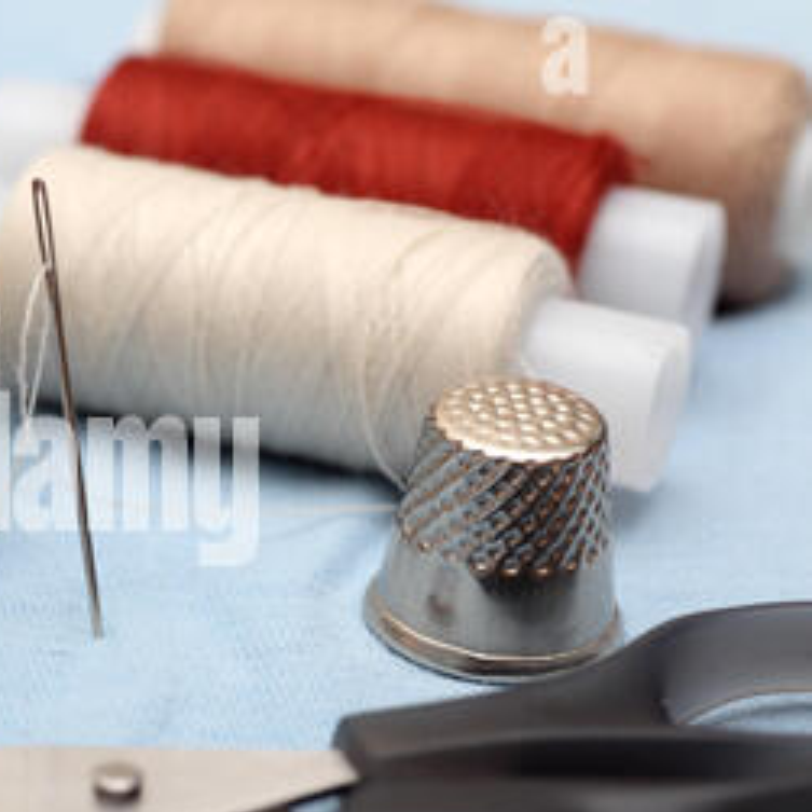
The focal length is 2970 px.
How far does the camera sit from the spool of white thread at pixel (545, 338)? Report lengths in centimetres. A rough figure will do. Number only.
24

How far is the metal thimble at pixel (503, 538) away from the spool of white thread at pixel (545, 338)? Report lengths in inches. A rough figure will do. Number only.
1

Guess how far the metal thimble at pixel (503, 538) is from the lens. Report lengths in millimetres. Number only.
218

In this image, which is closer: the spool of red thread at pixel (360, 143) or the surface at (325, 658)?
surface at (325, 658)

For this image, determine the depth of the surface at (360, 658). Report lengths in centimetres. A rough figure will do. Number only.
22

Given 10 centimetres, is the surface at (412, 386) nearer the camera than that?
No

